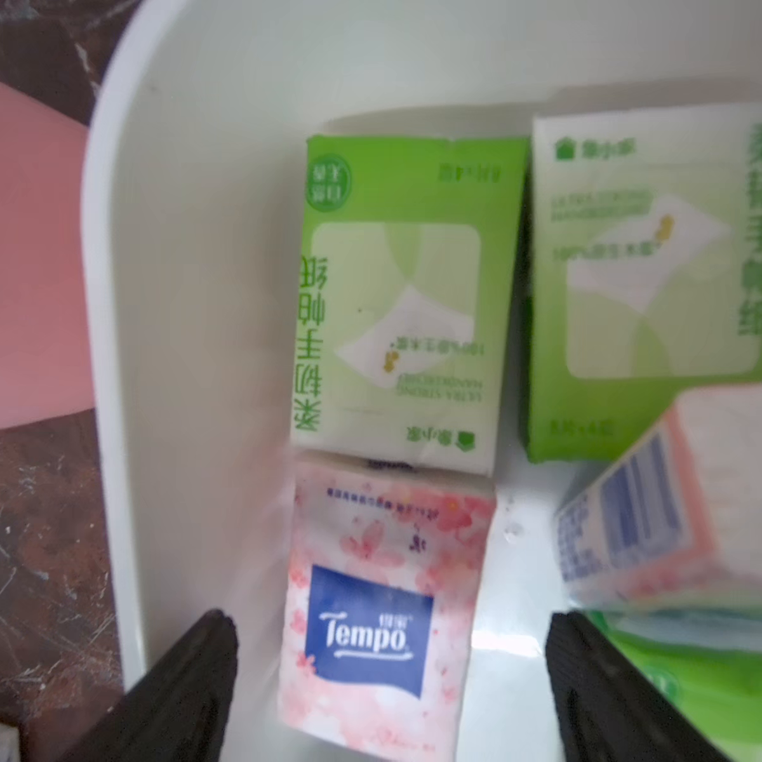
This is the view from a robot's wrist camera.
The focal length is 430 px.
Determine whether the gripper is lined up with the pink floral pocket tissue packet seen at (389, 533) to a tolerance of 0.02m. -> Yes.
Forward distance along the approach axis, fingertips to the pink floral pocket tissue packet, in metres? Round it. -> 0.02
